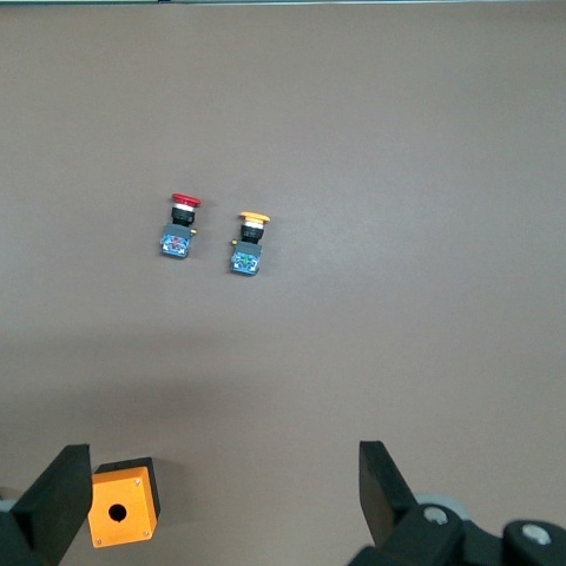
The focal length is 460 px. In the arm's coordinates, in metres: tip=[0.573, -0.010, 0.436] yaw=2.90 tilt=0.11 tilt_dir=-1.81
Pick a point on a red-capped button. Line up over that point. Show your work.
Red-capped button: at (183, 199)
Going straight down, the gripper lands at: (244, 327)
Offset right in the picture ≈ -0.073 m
Offset up in the picture ≈ 0.163 m
Picture right, in the arm's axes = (cos(yaw), sin(yaw)) = (cos(2.90), sin(2.90)) = (-0.971, 0.239)
Picture up, in the arm's axes = (-sin(yaw), cos(yaw)) = (-0.239, -0.971)
Move = offset right × picture right + offset up × picture up = -0.073 × (-0.971, 0.239) + 0.163 × (-0.239, -0.971) = (0.032, -0.176) m
Goal = tip + move = (0.573, -0.010) + (0.032, -0.176) = (0.605, -0.186) m
Distance to move = √(0.032² + (-0.176)²) = 0.179 m
Already lined up (within 0.02 m)? 0.179 ≥ 0.02, so no
